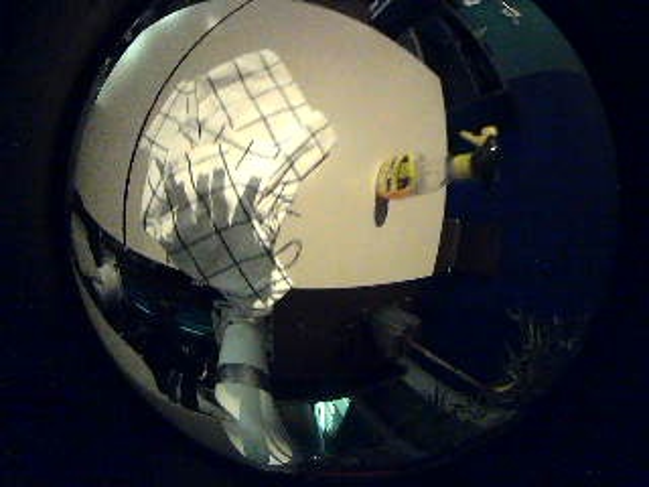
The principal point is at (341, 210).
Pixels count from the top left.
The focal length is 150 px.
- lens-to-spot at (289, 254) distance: 23.5 cm
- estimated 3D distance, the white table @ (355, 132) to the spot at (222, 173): 22.2 cm
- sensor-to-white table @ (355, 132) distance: 25.8 cm
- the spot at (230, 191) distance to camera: 16.4 cm
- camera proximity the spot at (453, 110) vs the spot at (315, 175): The spot at (315, 175)
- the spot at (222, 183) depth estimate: 15.9 cm
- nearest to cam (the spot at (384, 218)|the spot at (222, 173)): The spot at (222, 173)
